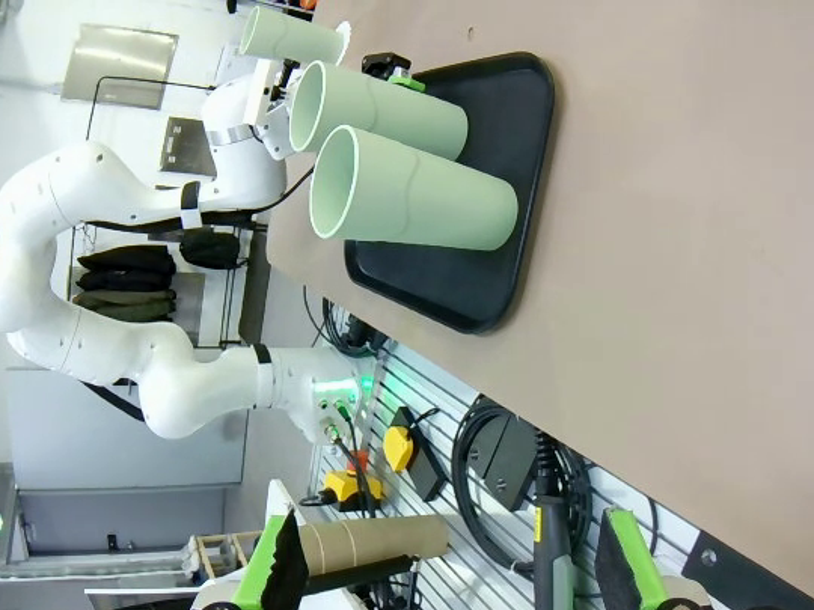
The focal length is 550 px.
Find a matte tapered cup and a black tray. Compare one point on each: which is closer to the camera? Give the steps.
Matte tapered cup: at (379, 189), depth ≈ 36.6 cm
Black tray: at (459, 286), depth ≈ 52.4 cm
Depths: 36.6 < 52.4
Answer: matte tapered cup
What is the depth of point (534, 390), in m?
0.442
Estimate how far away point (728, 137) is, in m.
0.289
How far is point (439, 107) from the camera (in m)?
0.500
